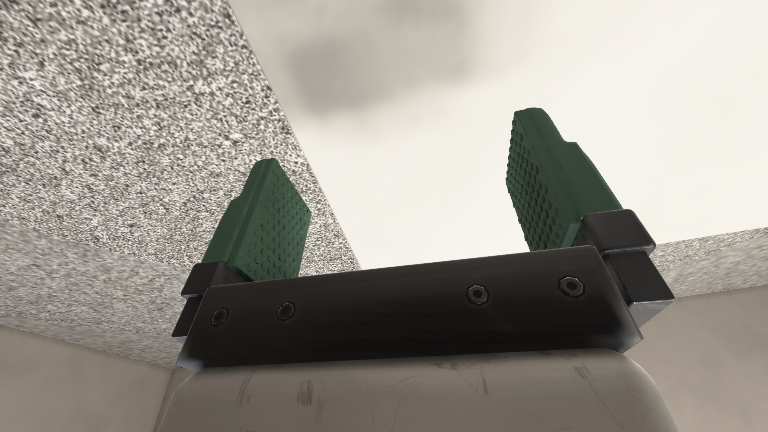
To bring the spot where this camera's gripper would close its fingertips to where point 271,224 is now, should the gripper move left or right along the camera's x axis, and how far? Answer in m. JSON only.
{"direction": "left", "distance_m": 0.048}

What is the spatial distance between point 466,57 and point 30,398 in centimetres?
359.9

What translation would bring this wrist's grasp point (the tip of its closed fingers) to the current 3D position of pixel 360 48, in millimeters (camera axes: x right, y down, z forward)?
(-17, -66, 22)

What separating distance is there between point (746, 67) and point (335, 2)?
0.248 m

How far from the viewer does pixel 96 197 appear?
1.218 m

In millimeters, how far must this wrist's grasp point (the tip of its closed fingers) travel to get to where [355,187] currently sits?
106

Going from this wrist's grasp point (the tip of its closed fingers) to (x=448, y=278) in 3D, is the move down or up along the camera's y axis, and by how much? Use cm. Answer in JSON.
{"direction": "down", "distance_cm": 3.4}

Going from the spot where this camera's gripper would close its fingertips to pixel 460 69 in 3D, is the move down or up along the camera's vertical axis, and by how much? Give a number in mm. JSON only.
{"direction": "up", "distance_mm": 62}

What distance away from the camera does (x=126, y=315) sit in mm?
2141

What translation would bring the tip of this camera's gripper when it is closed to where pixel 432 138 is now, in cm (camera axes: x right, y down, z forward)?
(2.8, -3.3, 7.2)

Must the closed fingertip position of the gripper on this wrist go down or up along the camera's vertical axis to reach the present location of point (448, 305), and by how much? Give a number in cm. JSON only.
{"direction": "down", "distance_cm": 3.8}

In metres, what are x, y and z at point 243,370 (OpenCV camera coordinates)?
(-0.030, 0.033, 0.064)

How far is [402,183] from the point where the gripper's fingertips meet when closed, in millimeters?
104

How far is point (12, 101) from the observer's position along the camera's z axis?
887 millimetres

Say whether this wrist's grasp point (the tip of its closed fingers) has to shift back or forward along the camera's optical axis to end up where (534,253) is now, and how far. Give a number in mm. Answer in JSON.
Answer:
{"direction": "back", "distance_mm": 66}

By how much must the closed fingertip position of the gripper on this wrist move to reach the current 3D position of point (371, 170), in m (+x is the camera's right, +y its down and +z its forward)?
(-0.014, -0.014, 0.090)

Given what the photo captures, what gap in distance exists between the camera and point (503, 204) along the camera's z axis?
0.266 meters

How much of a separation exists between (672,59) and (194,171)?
134.4 centimetres

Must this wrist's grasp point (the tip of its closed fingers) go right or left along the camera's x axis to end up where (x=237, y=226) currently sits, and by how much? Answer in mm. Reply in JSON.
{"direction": "left", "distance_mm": 55}

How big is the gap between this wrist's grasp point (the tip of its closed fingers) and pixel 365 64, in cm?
7.0
